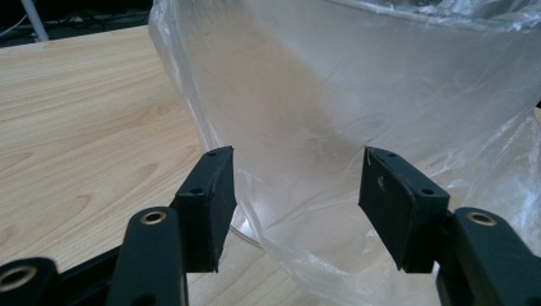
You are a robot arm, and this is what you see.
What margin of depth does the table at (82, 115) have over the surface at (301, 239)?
about 5.3 cm
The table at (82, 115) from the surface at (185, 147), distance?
about 9.8 cm
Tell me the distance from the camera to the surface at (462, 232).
about 6.1 cm
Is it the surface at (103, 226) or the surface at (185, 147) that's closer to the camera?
the surface at (103, 226)
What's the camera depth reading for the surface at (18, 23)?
about 141.3 cm
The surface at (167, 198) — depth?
about 20.1 cm
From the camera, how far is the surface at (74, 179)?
about 19.9 cm
